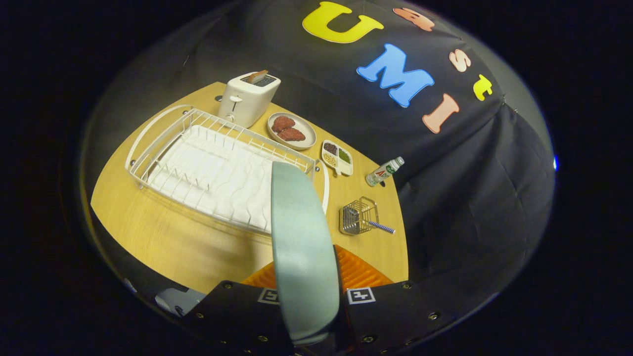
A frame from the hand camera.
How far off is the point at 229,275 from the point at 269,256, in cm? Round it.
Approximately 10 cm.
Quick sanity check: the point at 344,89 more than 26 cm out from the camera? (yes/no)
Yes.
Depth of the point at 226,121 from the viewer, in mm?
Approximately 331 mm.
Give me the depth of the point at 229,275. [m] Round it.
Approximately 0.22 m.
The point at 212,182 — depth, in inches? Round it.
Approximately 12 in.
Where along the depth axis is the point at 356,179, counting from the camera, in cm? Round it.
Approximately 65 cm.
